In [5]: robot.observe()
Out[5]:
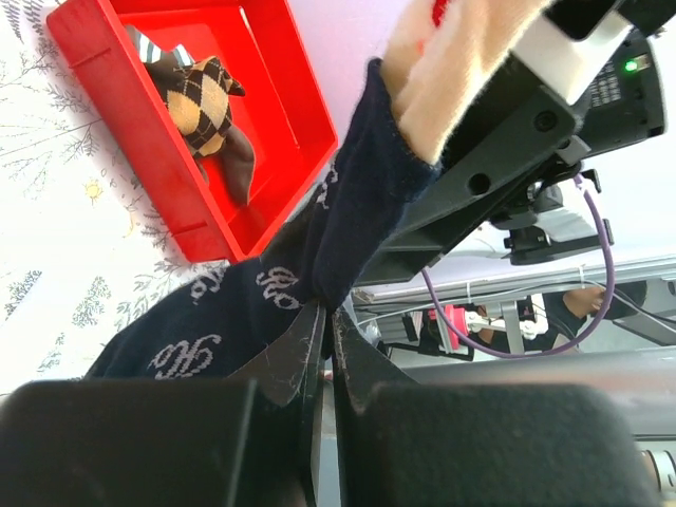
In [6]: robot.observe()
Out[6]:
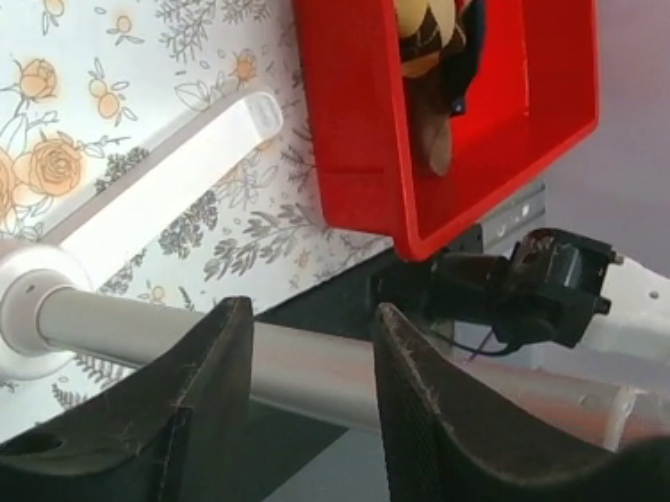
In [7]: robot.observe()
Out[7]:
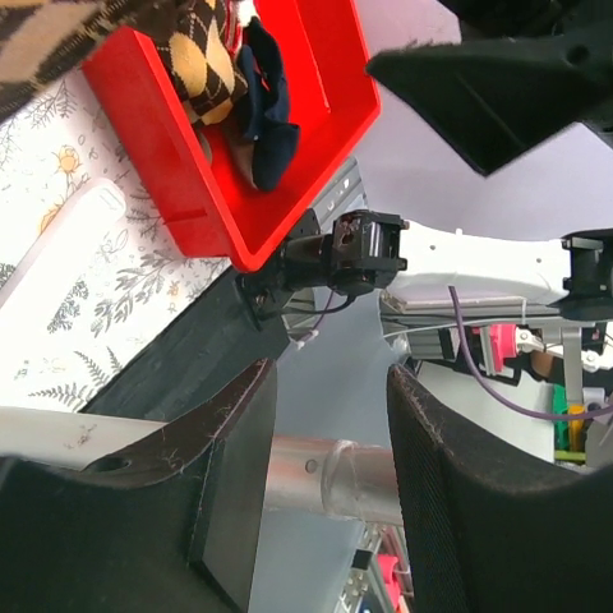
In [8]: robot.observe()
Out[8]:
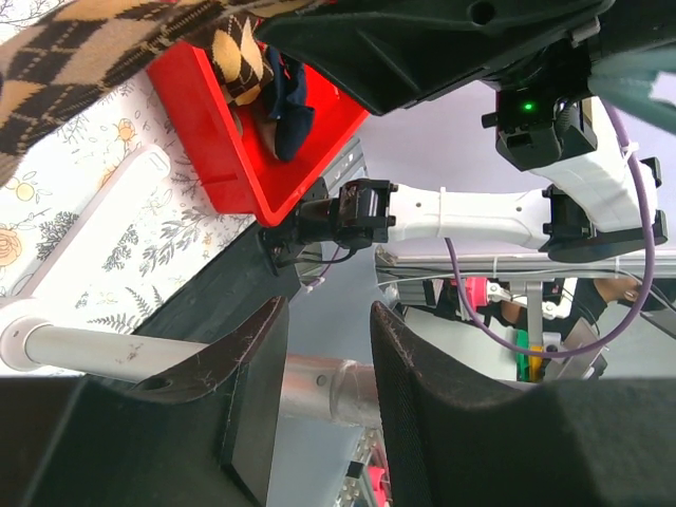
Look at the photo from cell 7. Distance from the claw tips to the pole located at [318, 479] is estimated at 0.032 meters.
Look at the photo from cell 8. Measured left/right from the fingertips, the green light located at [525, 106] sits 0.130 meters right.
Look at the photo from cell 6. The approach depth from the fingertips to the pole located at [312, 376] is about 0.010 meters.
